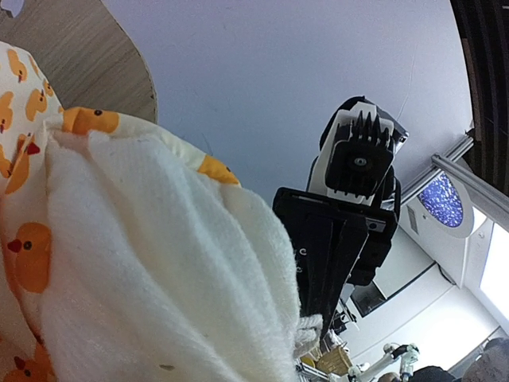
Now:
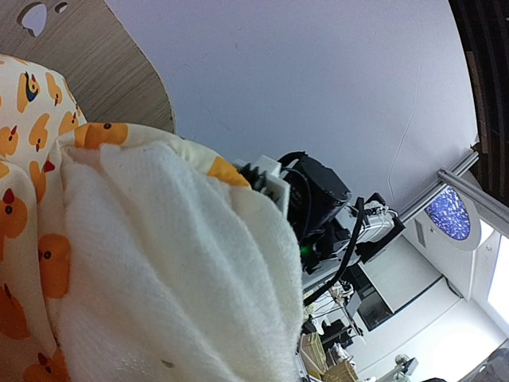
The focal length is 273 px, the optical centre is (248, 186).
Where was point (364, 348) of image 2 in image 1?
[357, 335]
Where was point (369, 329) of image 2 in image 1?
[362, 315]
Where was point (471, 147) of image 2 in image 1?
[465, 133]
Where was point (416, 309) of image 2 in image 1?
[409, 295]
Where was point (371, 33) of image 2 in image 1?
[364, 14]
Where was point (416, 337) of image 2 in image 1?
[409, 323]
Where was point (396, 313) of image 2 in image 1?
[389, 300]
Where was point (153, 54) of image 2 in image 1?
[138, 35]
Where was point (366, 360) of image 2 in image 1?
[359, 347]
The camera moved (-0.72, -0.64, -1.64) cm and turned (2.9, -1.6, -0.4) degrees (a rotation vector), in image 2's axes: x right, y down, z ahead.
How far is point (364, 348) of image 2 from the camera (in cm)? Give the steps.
Same point in image 1: (357, 335)
Lens distortion: too large to triangulate
Depth by eye ≈ 361.9 cm
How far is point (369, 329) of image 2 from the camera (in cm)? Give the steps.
Same point in image 1: (362, 315)
Lens distortion: too large to triangulate
Depth by eye ≈ 388.7 cm
